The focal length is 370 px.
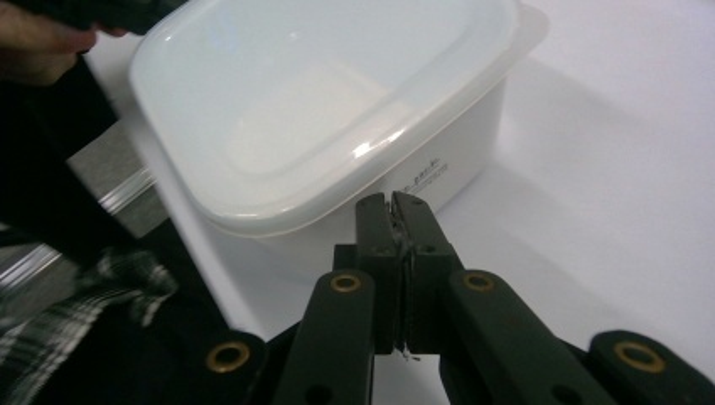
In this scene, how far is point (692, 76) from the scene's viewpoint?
0.494ft

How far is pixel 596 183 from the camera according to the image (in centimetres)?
14.0

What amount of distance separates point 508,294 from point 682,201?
10.7cm

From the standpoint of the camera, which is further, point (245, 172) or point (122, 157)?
point (122, 157)

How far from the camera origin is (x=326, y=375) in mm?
52

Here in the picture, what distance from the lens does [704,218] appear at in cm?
12.5

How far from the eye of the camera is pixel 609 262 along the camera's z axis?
0.414 feet

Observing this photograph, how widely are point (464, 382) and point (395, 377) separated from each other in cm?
6.7

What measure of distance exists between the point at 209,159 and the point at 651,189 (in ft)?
0.504

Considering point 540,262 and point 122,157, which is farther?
point 122,157

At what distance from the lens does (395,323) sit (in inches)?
3.26

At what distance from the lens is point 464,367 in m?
0.069

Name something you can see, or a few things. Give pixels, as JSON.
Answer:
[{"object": "fitted translucent lid", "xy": [327, 93]}]

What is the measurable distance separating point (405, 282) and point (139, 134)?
0.219m

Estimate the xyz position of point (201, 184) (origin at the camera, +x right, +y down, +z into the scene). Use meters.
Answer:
(-0.041, -0.005, 0.097)

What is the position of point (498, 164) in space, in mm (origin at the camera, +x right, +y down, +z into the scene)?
(59, -16, 154)

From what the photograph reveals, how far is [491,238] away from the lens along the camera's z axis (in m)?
0.141

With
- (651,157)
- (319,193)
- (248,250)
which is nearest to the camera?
(319,193)
